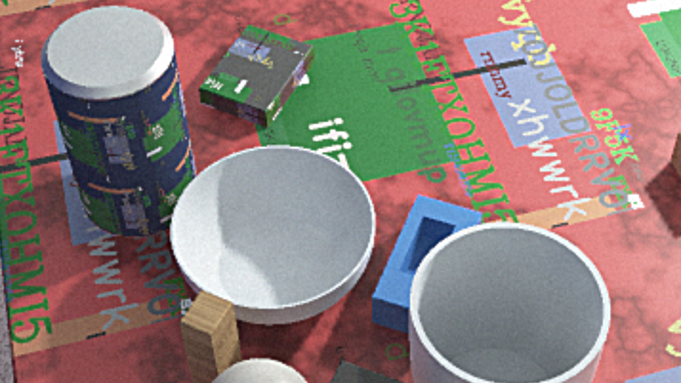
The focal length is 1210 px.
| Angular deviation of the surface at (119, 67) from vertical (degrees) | 90 |
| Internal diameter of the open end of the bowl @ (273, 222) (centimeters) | 10 |
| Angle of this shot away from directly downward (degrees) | 39 |
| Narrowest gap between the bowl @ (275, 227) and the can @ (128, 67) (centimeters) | 1 |
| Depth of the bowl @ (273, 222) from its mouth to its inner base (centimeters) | 4 |
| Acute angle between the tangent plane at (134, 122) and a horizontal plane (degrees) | 90 |
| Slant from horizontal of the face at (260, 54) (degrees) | 0 |
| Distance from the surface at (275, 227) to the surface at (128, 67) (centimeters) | 14 |
